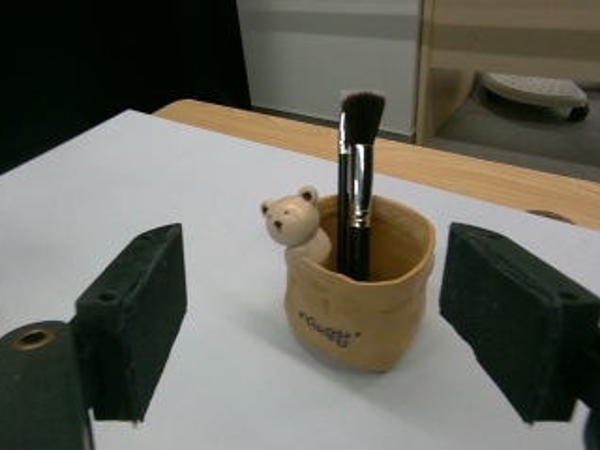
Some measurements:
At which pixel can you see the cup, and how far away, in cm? (x=360, y=291), 19.1 centimeters
